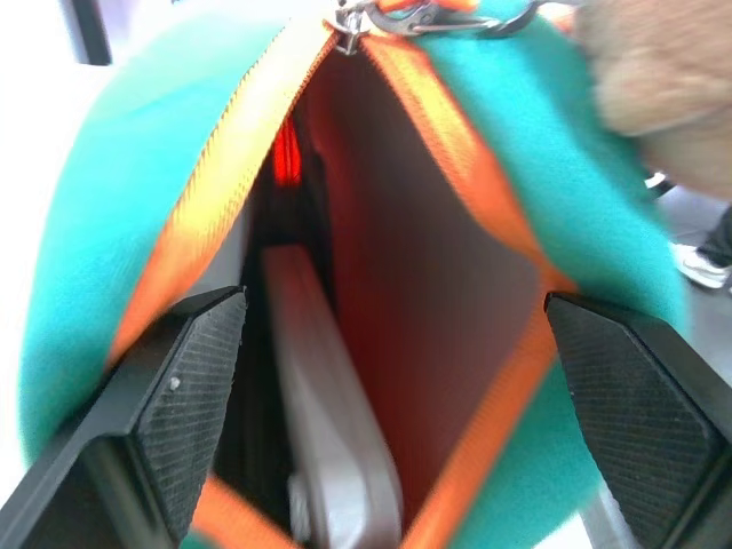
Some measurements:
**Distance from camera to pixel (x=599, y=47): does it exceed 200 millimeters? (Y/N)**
N

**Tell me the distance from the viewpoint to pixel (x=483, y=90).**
95 millimeters

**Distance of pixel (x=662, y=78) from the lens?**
87 millimeters

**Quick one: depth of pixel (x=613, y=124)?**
91 millimeters

